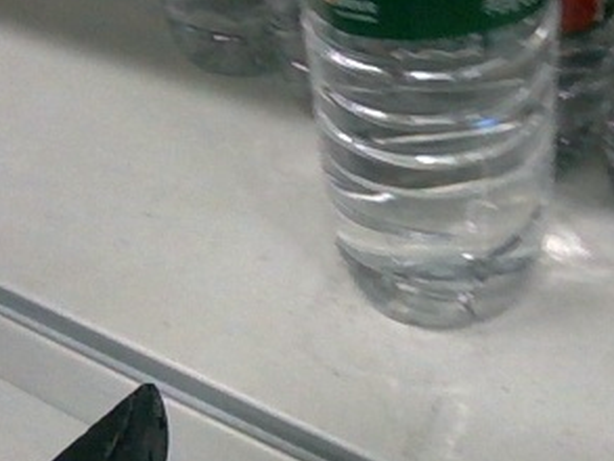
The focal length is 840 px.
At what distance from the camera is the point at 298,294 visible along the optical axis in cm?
26.5

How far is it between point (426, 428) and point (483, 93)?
9.4 cm

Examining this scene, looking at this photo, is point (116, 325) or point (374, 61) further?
point (116, 325)

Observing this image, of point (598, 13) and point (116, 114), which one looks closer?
point (598, 13)

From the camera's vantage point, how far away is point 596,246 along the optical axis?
25.9cm

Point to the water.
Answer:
(424, 47)

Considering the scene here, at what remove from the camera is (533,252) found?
9.16 inches

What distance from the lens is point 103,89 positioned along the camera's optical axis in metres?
0.361

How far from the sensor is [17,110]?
1.176 ft

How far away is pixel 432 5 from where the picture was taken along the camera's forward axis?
16.2 centimetres

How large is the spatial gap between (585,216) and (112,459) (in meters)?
0.213

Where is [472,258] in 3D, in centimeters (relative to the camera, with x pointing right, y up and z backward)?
(4.5, -0.8, -22.2)

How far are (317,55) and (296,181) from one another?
0.376ft

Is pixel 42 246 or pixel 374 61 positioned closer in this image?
pixel 374 61

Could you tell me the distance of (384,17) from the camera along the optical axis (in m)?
0.166

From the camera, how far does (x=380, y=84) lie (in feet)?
0.593

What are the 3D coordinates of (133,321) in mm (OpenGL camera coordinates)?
(-52, -28, -267)

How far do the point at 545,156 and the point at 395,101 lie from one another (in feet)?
0.167
